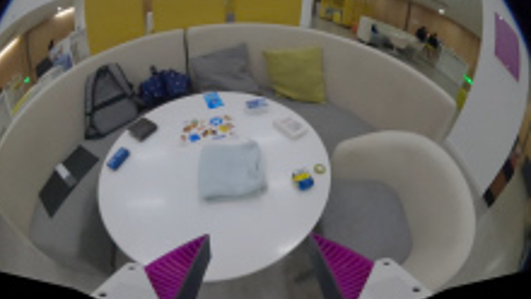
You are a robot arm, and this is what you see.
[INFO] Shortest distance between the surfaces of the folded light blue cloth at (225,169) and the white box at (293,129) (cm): 12.6
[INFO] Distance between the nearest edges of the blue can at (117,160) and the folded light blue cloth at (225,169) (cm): 27.3
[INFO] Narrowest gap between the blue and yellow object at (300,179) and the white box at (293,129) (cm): 16.0
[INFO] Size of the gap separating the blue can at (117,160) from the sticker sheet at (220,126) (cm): 20.4
